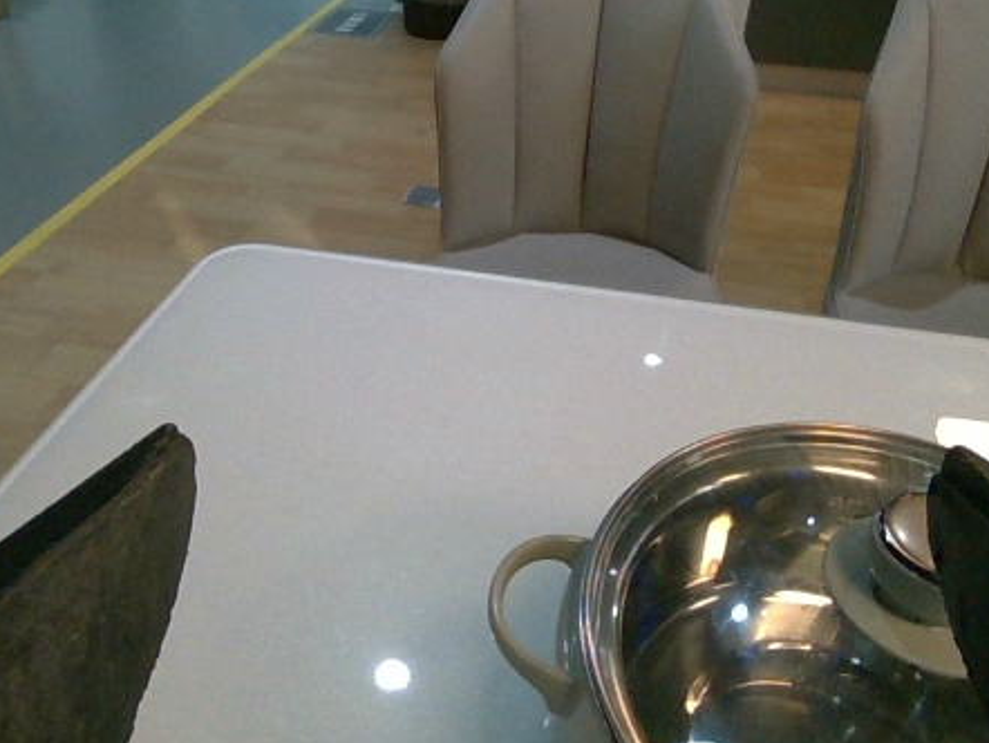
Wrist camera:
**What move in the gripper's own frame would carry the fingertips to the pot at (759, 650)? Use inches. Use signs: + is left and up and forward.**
(-5.0, -11.9, 8.1)

